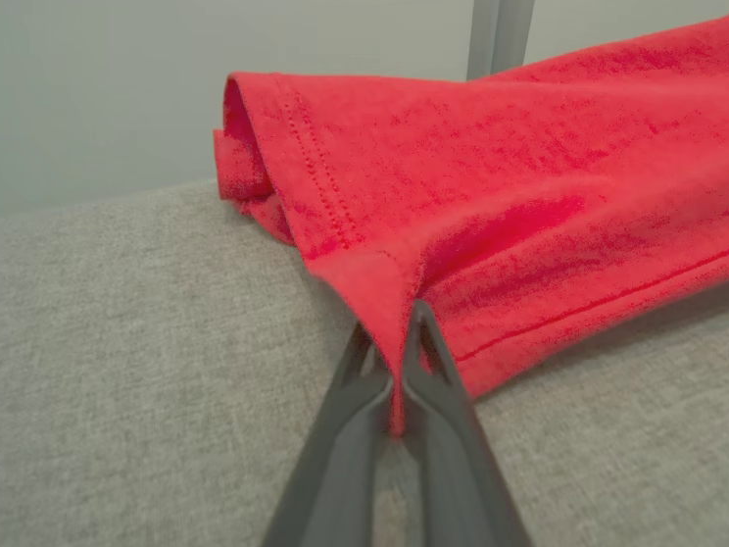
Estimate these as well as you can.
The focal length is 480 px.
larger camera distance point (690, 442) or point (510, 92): point (510, 92)
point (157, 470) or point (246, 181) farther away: point (246, 181)
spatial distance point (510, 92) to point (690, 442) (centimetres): 11.3
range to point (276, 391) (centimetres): 11.2
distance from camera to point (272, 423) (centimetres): 10.5
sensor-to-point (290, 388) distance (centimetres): 11.2
